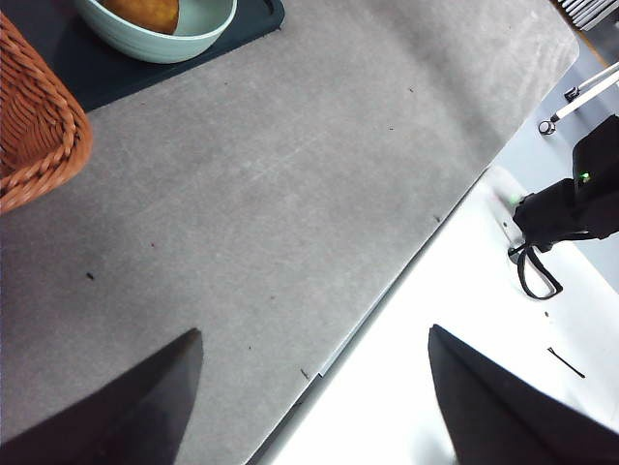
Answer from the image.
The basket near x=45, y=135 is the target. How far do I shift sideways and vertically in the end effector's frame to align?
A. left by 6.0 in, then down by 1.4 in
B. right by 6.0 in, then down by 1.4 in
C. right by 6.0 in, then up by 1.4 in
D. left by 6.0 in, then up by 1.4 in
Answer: D
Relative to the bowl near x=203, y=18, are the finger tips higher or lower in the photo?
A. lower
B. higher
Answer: A
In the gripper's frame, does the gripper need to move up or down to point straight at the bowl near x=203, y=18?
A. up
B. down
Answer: A
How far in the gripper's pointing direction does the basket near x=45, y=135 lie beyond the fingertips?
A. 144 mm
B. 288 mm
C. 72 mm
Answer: A
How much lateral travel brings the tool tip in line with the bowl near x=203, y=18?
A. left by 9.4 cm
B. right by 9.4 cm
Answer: A
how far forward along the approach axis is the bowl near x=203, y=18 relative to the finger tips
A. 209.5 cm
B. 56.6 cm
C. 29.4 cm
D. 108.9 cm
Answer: C
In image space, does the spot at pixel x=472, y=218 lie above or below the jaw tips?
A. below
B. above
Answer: B
